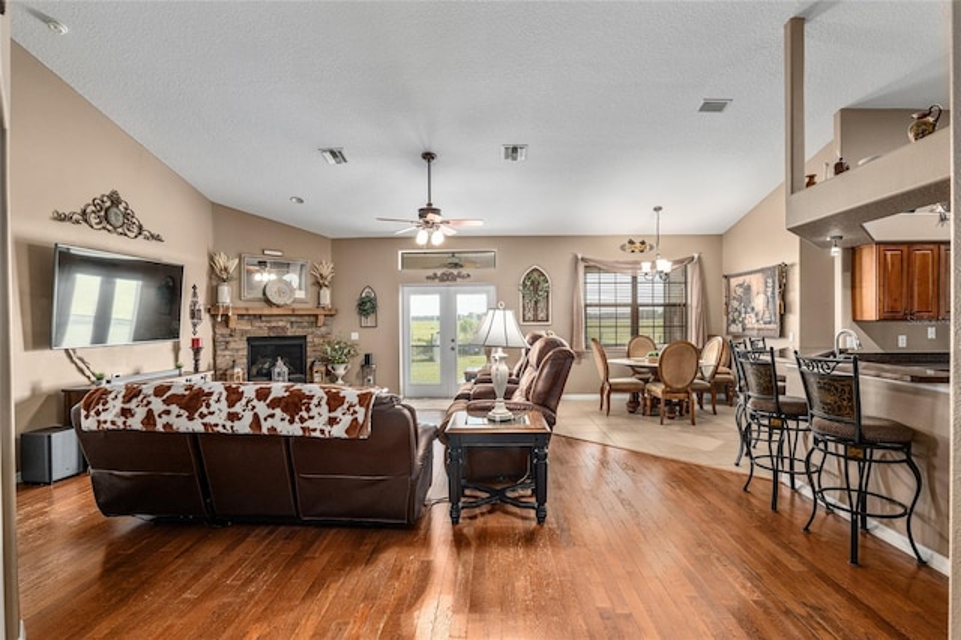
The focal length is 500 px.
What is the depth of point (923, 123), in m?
2.69
